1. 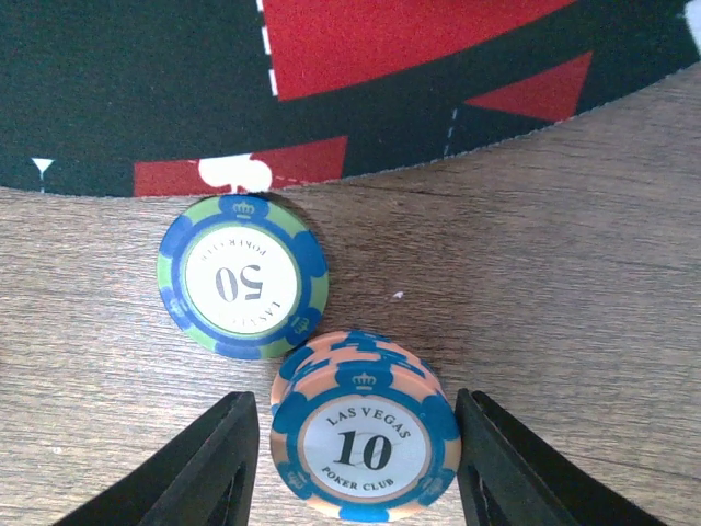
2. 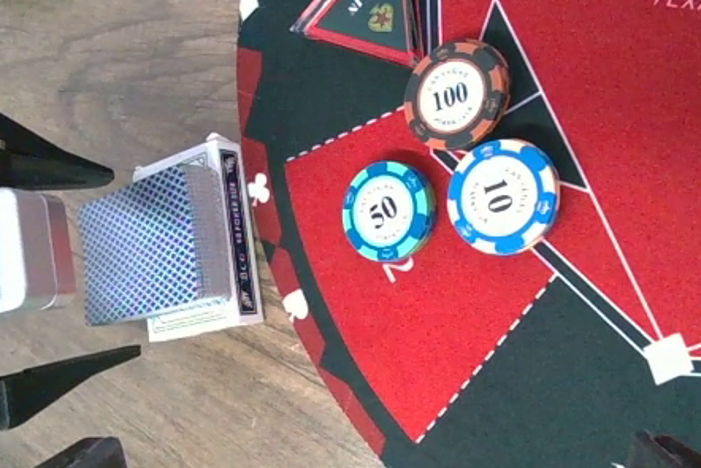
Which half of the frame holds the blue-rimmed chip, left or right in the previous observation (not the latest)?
Left.

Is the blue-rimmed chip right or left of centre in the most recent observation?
Right.

